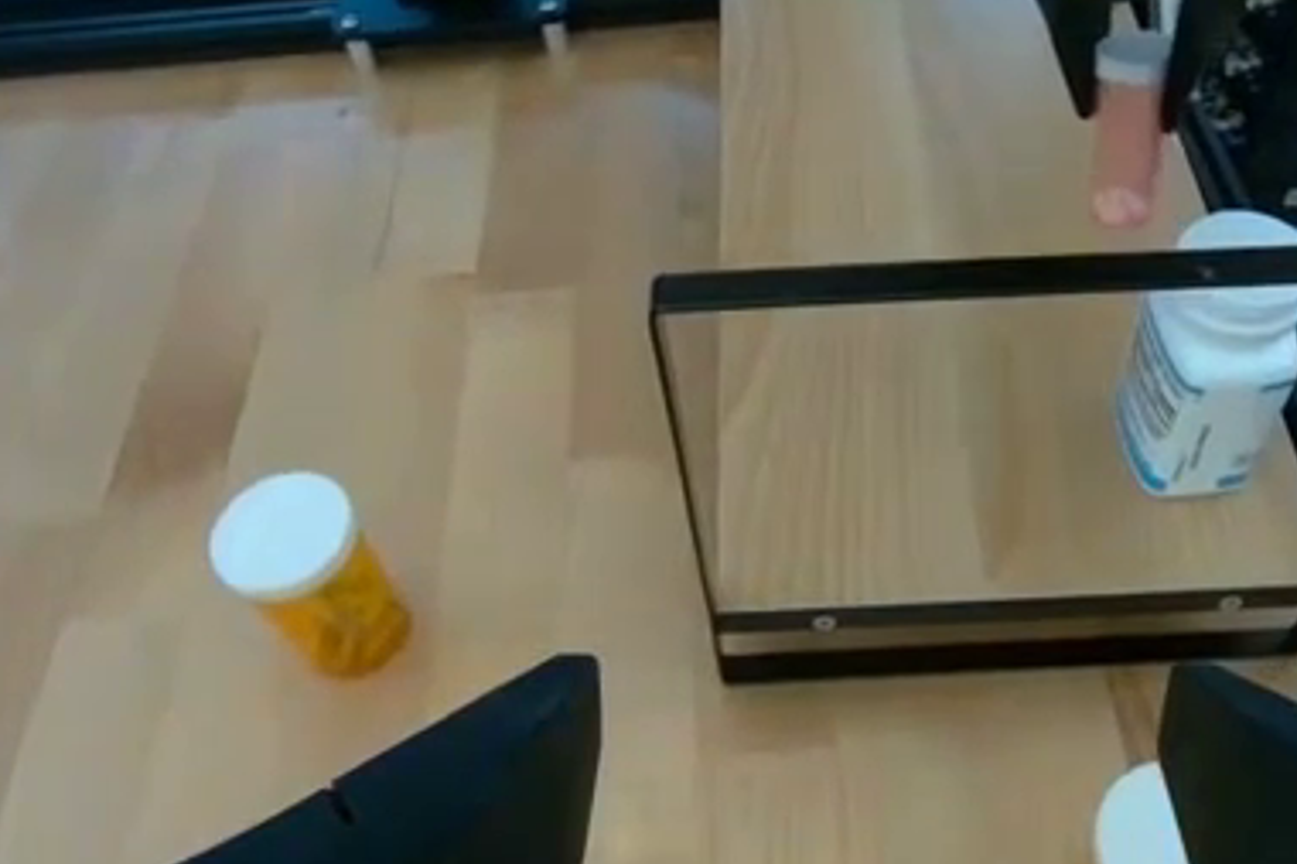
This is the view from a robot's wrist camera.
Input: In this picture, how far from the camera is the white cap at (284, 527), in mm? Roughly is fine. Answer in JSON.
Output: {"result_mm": 348}
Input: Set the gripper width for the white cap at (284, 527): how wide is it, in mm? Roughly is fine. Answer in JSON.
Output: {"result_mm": 45}
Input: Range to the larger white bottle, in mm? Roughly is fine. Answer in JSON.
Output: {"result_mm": 320}
